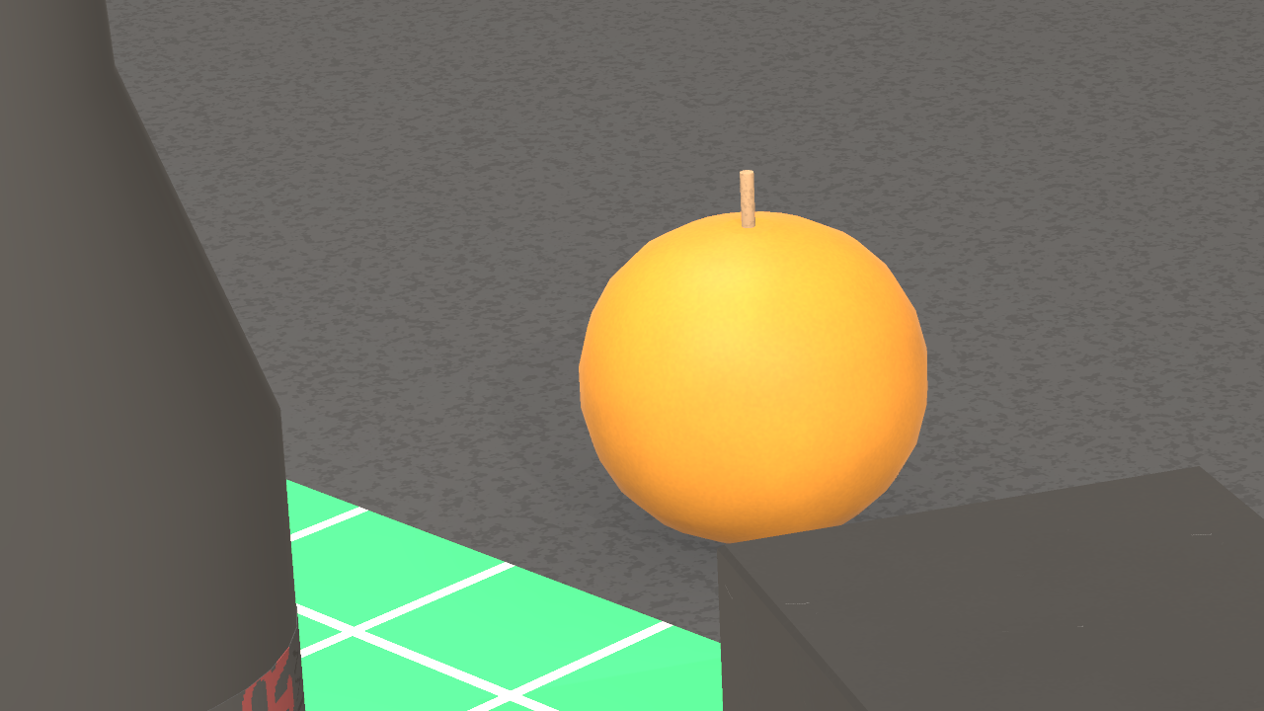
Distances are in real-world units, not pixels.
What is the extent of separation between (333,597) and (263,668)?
11.77 inches

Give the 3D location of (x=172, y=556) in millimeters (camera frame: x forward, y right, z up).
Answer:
(398, -46, -20)

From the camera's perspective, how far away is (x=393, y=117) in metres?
0.983

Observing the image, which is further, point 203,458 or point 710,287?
point 710,287

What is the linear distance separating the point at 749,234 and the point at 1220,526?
19.0 cm

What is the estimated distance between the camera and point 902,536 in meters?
0.536

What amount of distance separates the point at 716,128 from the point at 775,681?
17.86 inches

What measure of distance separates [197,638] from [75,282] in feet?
0.128

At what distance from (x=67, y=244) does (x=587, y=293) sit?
0.467 m

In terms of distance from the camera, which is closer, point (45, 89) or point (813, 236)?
point (45, 89)

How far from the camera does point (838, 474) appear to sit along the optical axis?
2.305 ft

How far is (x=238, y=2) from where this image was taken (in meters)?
1.087

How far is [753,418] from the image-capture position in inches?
27.32

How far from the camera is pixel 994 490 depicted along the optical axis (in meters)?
0.746

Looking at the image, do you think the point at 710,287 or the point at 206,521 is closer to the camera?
the point at 206,521

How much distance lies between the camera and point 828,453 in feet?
2.293

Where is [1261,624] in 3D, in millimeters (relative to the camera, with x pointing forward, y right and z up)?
(505, 80, -34)

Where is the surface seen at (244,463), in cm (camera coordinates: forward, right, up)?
(40.5, -3.9, -1.1)

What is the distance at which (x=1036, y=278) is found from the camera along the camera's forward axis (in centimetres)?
85.4

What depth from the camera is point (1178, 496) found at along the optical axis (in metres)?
0.545

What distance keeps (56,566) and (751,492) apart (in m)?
0.319
